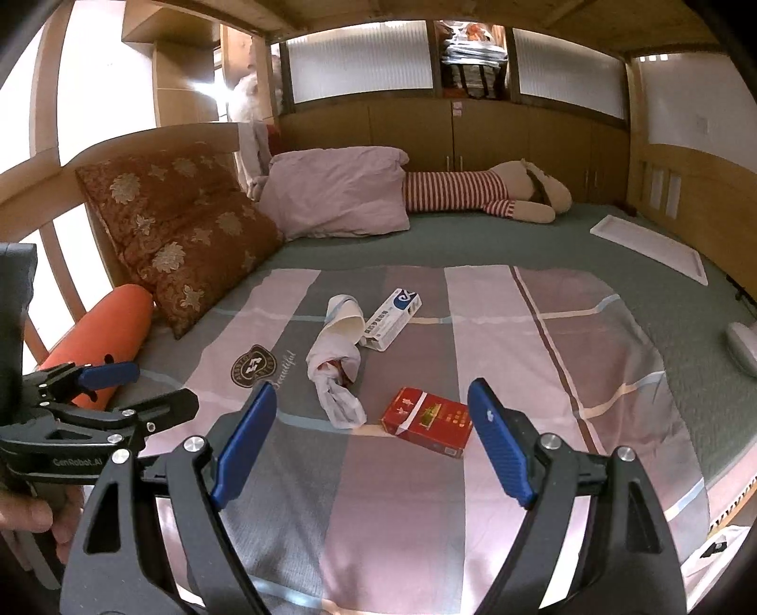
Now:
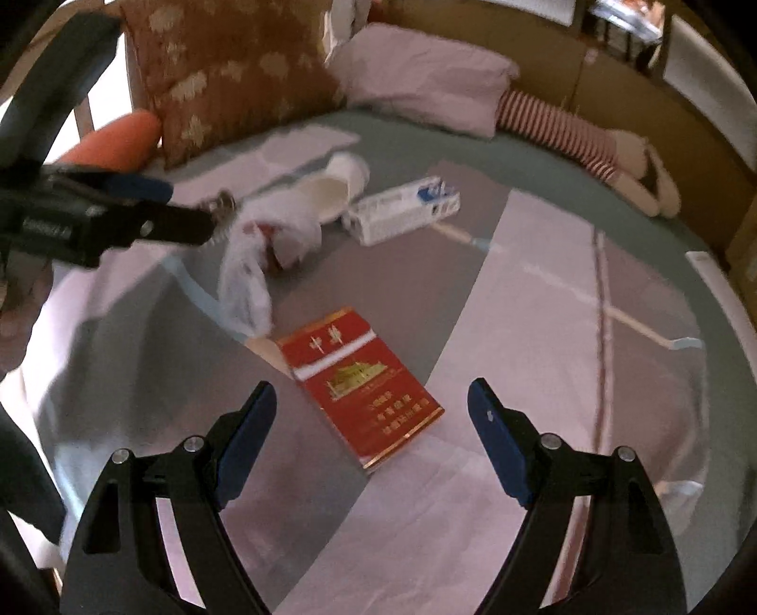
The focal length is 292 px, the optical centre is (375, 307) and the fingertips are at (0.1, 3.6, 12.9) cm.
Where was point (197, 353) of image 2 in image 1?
[326, 452]
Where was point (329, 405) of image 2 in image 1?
[427, 432]
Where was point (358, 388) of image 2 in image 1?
[435, 418]
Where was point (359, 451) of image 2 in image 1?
[457, 444]
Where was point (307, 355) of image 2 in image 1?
[400, 418]
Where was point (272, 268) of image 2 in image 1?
[345, 385]
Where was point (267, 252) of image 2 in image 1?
[341, 376]
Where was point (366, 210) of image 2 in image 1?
[373, 329]
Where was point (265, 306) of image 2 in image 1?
[359, 406]
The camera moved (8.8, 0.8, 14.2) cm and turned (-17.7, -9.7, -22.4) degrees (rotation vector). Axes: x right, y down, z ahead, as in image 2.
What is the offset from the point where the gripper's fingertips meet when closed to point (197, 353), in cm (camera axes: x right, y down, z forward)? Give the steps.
Match in image 1: (326, 452)
Lens distortion: too large to triangulate
Depth by eye ~ 17.8 cm
Right of the camera ~ -12.7 cm
Down from the camera ~ 3.3 cm
From the fingertips = (right, down, depth) - fingertips = (-12.7, 3.3, 17.8) - (0.1, 3.6, 12.9) = (-12.8, -0.3, 4.9) cm
Between the fingers? no
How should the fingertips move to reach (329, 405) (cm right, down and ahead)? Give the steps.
Match in image 1: (427, 432)
Lens distortion: small
Without the rotation = (427, 432) rotated by (17.7, 9.7, 22.4) degrees = (439, 358)
Shift in x = 439 - 329 = 110 px
Pixels from centre = 439 - 375 = 64 px
Depth = (focal length * move right - pixels from centre * move ahead) / shift = (292 * 8.8 - 64 * 14.2) / 110 = (2569.6 - 908.8) / 110 = 1660.8 / 110 = 15.1 cm
Right of the camera ~ -2.5 cm
Down from the camera ~ 5.3 cm
From the fingertips = (right, down, depth) - fingertips = (-2.5, 5.3, 15.1) - (0.1, 3.6, 12.9) = (-2.6, 1.7, 2.2) cm
Between the fingers? no
